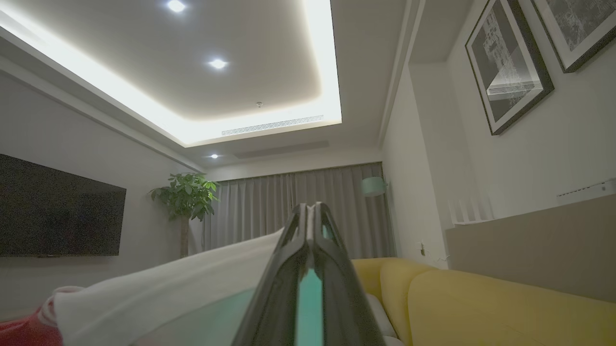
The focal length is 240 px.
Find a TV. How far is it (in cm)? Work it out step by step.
Location: (57, 212)
Edge pixels: (62, 256), (63, 171)
Size in the image = √((63 − 62)² + (256 − 171)²) = 85 px
Physical size ≈ 71.2 cm
Distance from the camera = focal length × physical size ÷ size in the image = 240 × 71.2 ÷ 85 = 201.0 cm
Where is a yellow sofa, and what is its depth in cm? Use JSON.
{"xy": [481, 302], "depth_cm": 60.1}
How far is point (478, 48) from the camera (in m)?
1.279
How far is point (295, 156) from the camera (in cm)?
382.4
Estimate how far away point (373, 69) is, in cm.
215.0
